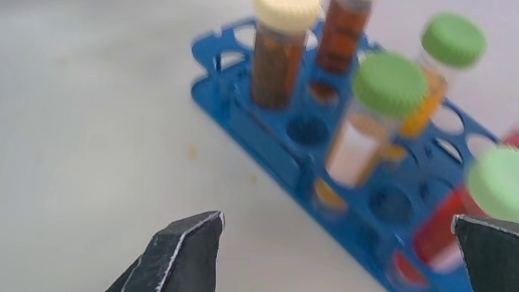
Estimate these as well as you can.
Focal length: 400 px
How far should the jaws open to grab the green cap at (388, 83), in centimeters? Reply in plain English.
I'd put it at 3.1 cm.

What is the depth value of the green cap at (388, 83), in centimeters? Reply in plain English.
About 17.4 cm from the camera.

